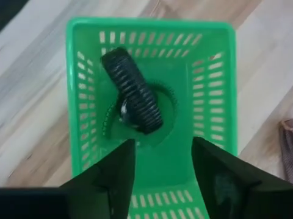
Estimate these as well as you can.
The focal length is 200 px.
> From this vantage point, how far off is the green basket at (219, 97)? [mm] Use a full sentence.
The z-distance from the camera to the green basket at (219, 97) is 149 mm.
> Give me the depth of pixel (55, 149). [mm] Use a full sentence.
From the viewpoint of this photo, pixel (55, 149) is 174 mm away.
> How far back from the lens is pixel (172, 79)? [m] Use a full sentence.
Pixel (172, 79) sits 0.19 m from the camera.
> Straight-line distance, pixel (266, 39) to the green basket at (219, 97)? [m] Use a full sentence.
Taking depth into account, pixel (266, 39) and the green basket at (219, 97) are 0.11 m apart.
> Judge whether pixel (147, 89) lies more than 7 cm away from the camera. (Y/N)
Y
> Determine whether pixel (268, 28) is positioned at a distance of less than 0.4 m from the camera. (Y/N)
Y
